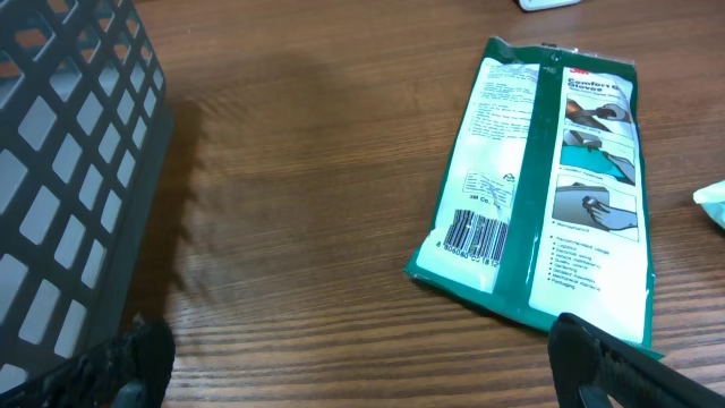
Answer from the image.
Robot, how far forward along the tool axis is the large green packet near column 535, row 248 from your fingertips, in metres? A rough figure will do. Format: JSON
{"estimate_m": 0.12}
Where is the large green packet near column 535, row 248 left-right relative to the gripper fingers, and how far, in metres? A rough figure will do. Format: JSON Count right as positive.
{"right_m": 0.11}
